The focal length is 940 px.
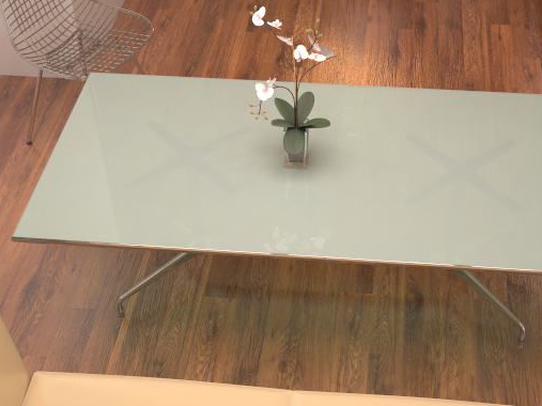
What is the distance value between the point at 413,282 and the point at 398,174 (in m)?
0.57

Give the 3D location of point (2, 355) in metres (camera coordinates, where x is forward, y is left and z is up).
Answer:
(2.59, 0.73, -0.42)

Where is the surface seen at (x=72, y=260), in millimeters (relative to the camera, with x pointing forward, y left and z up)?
(3698, 773, -224)

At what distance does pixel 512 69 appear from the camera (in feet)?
15.1

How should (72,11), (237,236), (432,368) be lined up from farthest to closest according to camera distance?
(72,11)
(432,368)
(237,236)

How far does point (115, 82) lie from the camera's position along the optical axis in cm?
361

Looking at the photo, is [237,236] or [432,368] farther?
[432,368]

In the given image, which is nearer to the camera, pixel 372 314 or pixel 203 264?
pixel 372 314

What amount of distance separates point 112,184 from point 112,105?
46cm

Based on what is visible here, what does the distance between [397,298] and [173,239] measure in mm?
972

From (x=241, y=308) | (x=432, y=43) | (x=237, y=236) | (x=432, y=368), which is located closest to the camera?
(x=237, y=236)

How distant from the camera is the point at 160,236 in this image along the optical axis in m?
2.95

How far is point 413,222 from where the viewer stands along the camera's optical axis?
2.96 meters

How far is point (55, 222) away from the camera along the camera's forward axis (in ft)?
9.90

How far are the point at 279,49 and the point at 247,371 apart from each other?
2076mm

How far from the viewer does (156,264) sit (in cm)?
366

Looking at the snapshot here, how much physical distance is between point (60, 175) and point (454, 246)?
133 cm

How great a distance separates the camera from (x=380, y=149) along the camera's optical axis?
3254mm

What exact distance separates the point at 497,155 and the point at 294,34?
1.96 meters

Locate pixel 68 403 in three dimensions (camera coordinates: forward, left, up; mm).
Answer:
(2650, 568, -564)

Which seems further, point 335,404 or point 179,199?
point 179,199

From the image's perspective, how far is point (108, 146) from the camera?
3312mm

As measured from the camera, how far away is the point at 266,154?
325 centimetres
